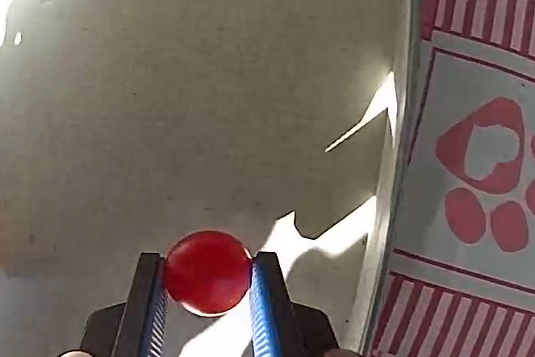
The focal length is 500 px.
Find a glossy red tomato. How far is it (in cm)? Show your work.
Location: (208, 271)
Opposite edges: (207, 230), (207, 317)
Size in pixels = 317 - 230 = 87 px
Actual size ≈ 2.2 cm
Distance = focal length · actual size / size in pixels = 500 · 2.2 / 87 = 12.6 cm
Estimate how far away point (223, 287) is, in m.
0.115
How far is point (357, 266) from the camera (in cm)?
13.6
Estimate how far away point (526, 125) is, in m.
0.127
